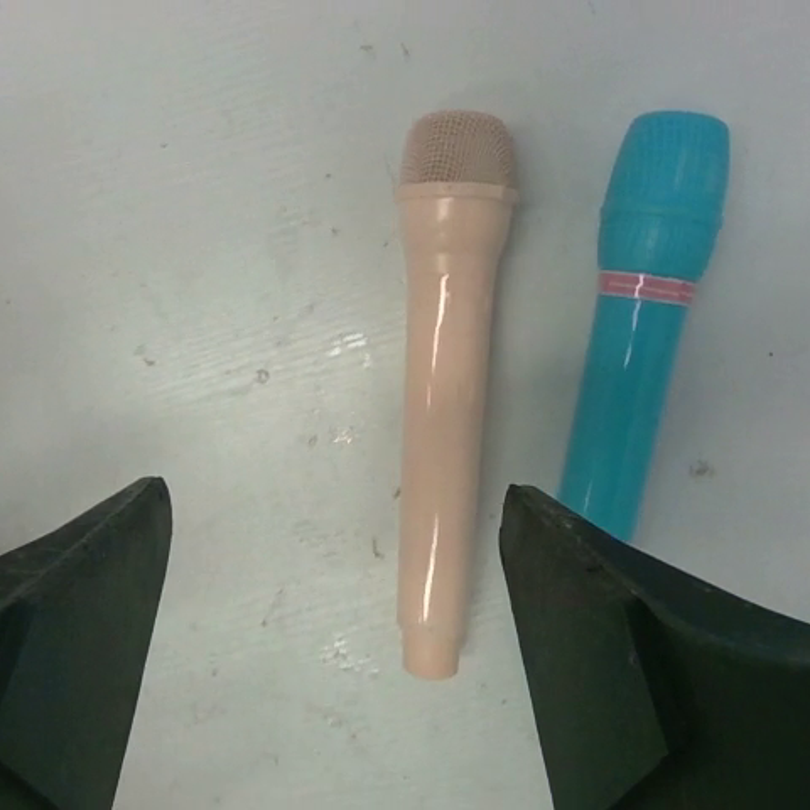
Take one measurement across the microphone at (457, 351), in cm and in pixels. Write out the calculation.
Actual size ≈ 23.0 cm
Opposite edges: (457, 112), (457, 670)
Apparent size = 670 - 112 = 558 px
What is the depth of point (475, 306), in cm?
28.9
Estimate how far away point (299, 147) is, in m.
0.328
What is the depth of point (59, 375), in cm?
35.6
